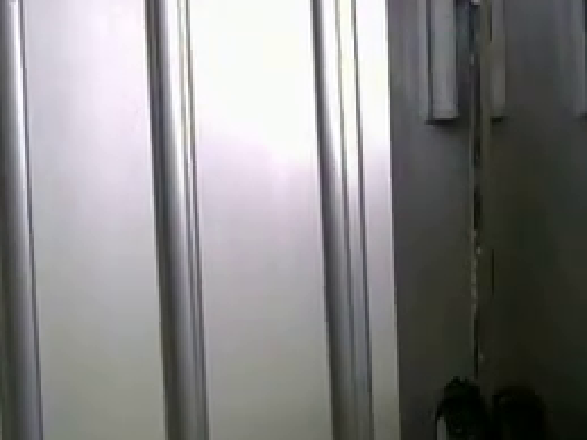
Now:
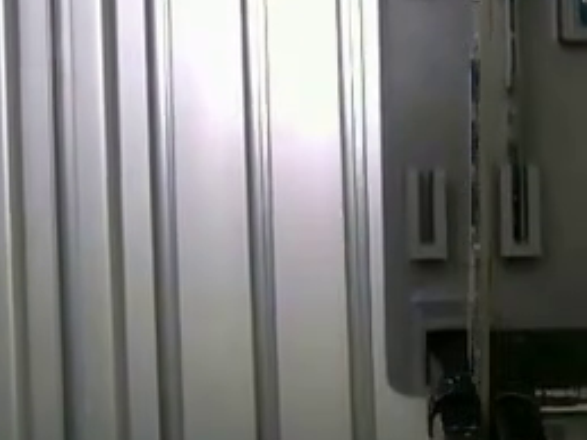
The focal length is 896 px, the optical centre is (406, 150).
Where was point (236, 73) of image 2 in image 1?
[148, 278]
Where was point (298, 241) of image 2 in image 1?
out of view
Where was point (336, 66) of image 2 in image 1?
[321, 264]
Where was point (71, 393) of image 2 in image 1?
out of view
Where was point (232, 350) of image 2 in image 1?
out of view
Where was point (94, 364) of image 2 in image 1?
out of view
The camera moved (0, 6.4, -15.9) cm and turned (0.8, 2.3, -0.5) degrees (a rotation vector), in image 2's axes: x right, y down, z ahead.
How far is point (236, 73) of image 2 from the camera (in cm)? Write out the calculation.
Match in image 1: (148, 278)
Lens distortion: small
Without the rotation = (148, 278) rotated by (-0.8, -2.3, 0.5) degrees = (107, 290)
Parallax in y = 290 - 73 = 217 px
Pixels from centre = 290 - 150 = 140 px
Depth = (focal length × move down - pixels from centre × move ahead) / parallax = (896 × 6.4 - 140 × (-15.9)) / 217 = (5734.4 - (-2226)) / 217 = 7960.4 / 217 = 36.7 cm
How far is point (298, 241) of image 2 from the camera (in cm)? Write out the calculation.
Match in image 1: out of view, so can't triangulate
Depth by eye ≈ 36.7 cm
